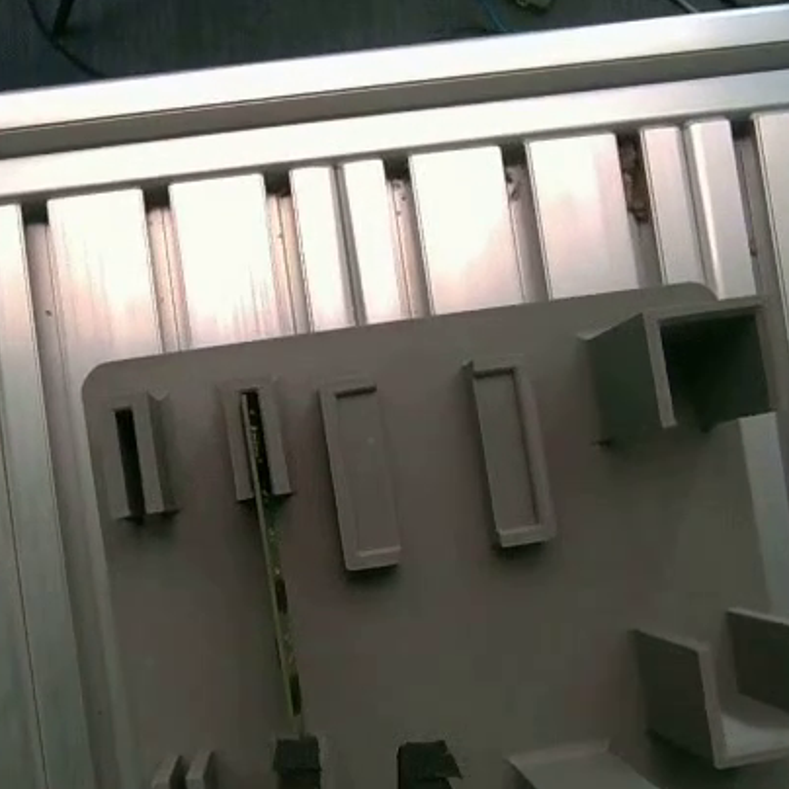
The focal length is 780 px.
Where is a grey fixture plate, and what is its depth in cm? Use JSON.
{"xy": [477, 643], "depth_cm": 24.2}
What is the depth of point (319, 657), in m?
0.240
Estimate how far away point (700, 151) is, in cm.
25.8
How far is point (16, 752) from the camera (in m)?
0.243
